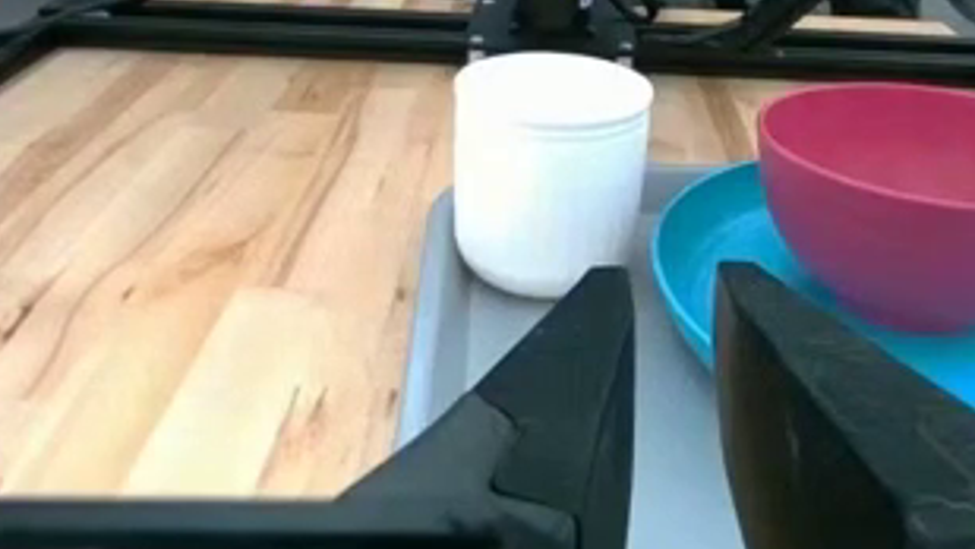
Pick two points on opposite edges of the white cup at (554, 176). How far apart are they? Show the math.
True span ≈ 8.1 cm
Endpoints: (455, 176), (642, 176)
Apparent span = 642 − 455 = 187 px
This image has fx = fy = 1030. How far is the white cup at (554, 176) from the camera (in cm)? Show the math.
Depth = focal length × true span / apparent span = 1030 × 8.1 / 187 = 44.6 cm
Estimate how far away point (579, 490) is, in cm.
6.1
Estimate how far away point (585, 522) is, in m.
0.060
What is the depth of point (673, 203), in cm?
46.8
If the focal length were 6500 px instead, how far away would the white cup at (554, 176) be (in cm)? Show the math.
Depth = focal length × true span / apparent span = 6500 × 8.1 / 187 = 281.6 cm
